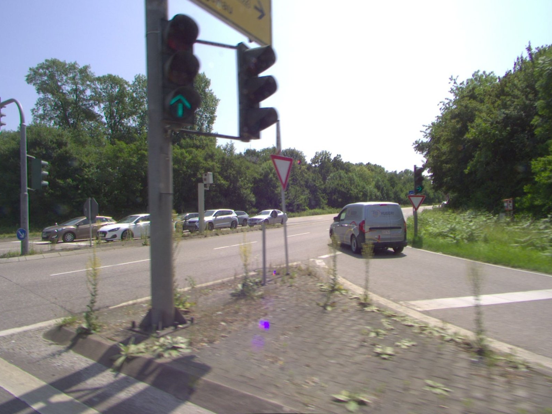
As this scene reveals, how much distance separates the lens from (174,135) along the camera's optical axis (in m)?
4.20

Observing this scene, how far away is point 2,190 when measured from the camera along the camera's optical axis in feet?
122

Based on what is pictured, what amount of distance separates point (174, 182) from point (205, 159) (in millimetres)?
42370

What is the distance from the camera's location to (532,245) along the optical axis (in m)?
11.5

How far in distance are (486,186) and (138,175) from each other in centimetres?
3584

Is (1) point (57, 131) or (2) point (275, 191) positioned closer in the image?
(1) point (57, 131)

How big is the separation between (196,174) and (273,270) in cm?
3670

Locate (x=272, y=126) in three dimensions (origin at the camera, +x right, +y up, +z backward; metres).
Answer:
(-0.05, 1.00, -4.43)

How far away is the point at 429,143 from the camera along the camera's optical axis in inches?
1625

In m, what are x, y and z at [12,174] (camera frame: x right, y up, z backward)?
(-27.20, 3.20, -35.63)

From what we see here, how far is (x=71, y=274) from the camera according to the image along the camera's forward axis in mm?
8458

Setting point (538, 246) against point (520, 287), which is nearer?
point (520, 287)

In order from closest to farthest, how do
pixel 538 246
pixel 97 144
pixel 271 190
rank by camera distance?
pixel 538 246 → pixel 97 144 → pixel 271 190

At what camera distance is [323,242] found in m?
16.1

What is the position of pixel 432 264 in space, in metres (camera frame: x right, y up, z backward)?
(4.58, -1.61, -9.79)

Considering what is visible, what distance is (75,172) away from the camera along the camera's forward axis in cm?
3842

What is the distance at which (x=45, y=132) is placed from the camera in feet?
124

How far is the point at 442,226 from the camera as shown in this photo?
17642 mm

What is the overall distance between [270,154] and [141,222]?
42.5ft

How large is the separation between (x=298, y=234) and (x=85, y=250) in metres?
11.3

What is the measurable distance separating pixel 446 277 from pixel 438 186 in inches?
1104

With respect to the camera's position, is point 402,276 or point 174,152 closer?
point 174,152

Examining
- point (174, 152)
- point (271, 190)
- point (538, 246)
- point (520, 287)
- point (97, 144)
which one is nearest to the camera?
point (174, 152)
